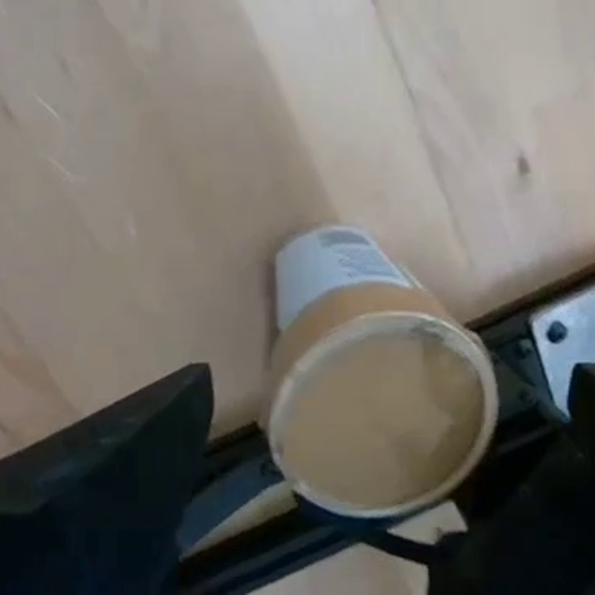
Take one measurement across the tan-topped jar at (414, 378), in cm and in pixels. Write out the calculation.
Physical span ≈ 5.6 cm
Endpoints: (269, 366), (496, 385)
Apparent span = sqrt((496 - 269)^2 + (385 - 366)^2) = 228 px
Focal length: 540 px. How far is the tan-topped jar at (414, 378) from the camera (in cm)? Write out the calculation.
Distance from the camera = focal length * physical span / apparent span = 540 * 5.6 / 228 = 13.3 cm
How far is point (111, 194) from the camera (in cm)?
21.1
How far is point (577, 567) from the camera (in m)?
0.124
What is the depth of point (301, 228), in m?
0.227
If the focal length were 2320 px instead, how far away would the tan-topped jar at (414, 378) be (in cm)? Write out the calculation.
Distance from the camera = focal length * physical span / apparent span = 2320 * 5.6 / 228 = 57.0 cm
